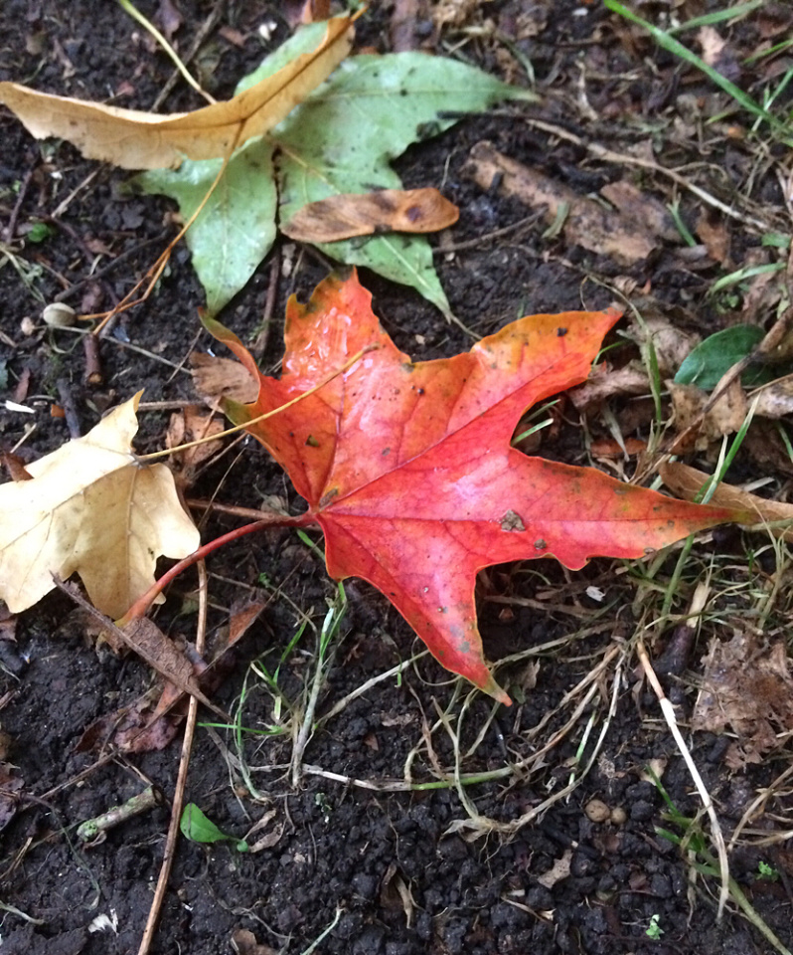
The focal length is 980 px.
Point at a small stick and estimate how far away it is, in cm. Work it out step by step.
Location: (692, 770)
Endpoints: (640, 637), (723, 911)
Size in the image = √((723 − 640)² + (911 − 637)²) = 286 px
Physical size ≈ 5.6 cm
Depth = focal length × physical size / size in the image = 980 × 5.6 / 286 = 19.2 cm
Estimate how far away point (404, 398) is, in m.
0.20
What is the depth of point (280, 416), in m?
0.20
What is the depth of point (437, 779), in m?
0.19
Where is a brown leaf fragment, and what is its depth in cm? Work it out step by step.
Location: (562, 201)
Endpoints: (471, 155), (650, 253)
Size in the image = √((650 − 471)² + (253 − 155)²) = 204 px
Physical size ≈ 4.7 cm
Depth = focal length × physical size / size in the image = 980 × 4.7 / 204 = 22.6 cm
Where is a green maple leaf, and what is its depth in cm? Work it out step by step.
Location: (325, 163)
Endpoints: (191, 247), (480, 71)
Size in the image = √((480 − 191)² + (247 − 71)²) = 338 px
Physical size ≈ 7.8 cm
Depth = focal length × physical size / size in the image = 980 × 7.8 / 338 = 22.6 cm
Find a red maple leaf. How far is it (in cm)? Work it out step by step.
Location: (442, 462)
Endpoints: (208, 326), (641, 553)
Size in the image = √((641 − 208)² + (553 − 326)²) = 489 px
Physical size ≈ 9.7 cm
Depth = focal length × physical size / size in the image = 980 × 9.7 / 489 = 19.4 cm
